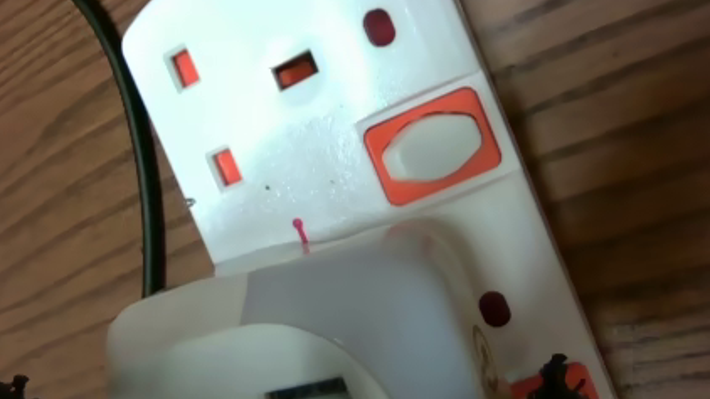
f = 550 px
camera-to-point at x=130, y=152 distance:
146 mm
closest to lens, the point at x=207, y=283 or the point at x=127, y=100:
The point at x=207, y=283
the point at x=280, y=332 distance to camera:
76 mm
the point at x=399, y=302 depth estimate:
76 mm
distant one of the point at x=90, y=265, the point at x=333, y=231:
The point at x=90, y=265
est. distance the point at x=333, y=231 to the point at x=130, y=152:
74 mm
